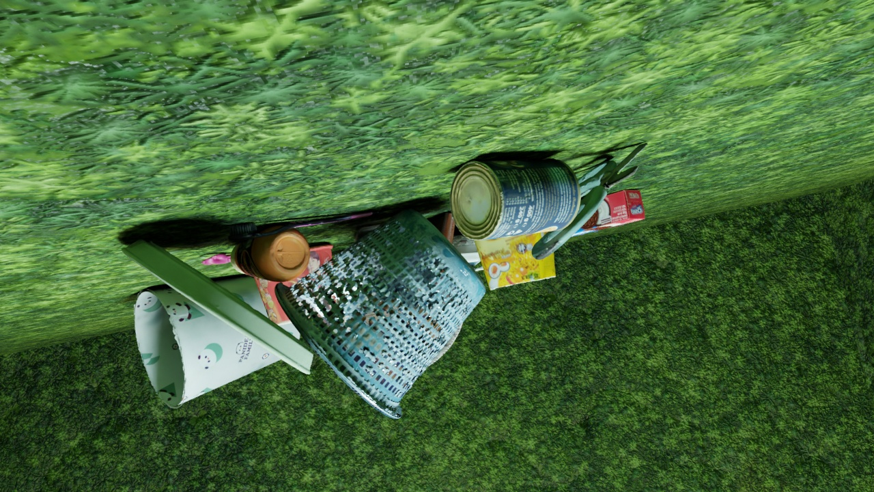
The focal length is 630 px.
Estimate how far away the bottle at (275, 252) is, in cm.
76.6
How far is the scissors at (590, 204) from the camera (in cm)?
70.5
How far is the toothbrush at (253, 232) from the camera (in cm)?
71.7
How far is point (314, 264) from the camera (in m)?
0.952
